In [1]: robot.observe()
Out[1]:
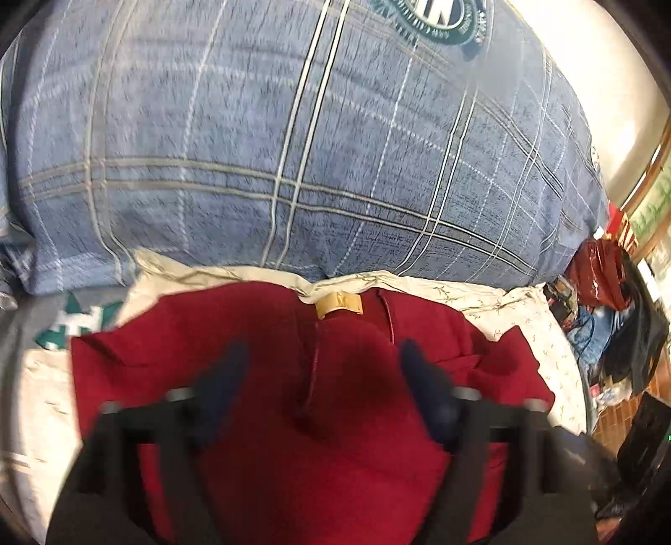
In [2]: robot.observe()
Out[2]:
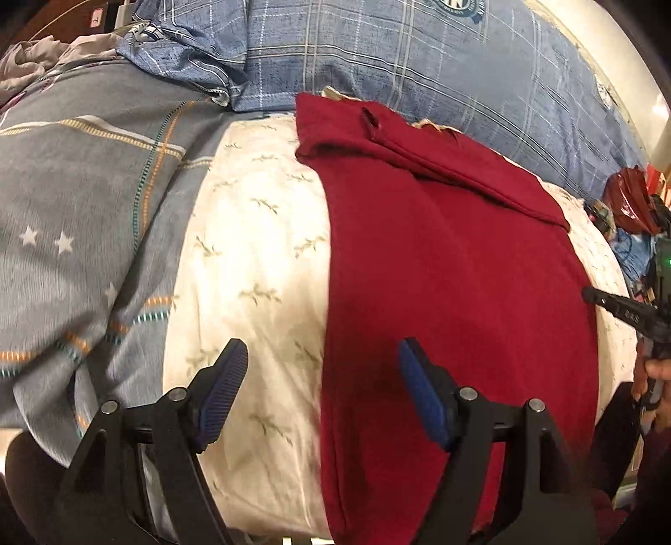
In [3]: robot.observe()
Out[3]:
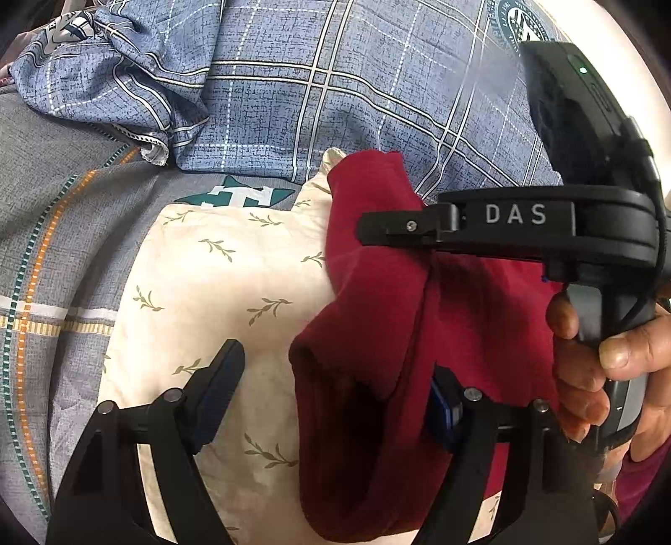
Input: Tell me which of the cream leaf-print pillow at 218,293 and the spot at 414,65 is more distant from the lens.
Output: The spot at 414,65.
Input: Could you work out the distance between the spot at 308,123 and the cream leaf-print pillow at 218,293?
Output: Estimated: 16.6cm.
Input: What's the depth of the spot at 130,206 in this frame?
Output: Roughly 14.5cm from the viewpoint.
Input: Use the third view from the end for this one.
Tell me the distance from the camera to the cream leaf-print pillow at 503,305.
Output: About 35.3cm from the camera.
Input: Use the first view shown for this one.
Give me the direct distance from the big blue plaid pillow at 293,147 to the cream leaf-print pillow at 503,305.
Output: Looks like 40.1cm.
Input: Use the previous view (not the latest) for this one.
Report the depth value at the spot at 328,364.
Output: 12.7cm.
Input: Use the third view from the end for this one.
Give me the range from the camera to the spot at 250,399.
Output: Estimated at 13.3cm.
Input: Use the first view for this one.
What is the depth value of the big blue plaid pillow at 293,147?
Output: Somewhere near 15.7cm.
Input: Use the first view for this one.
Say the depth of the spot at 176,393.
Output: I'd estimate 6.9cm.
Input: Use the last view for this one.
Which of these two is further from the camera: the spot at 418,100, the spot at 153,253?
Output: I think the spot at 418,100.
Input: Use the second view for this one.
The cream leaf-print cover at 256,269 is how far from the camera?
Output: The cream leaf-print cover at 256,269 sits about 15.4cm away.
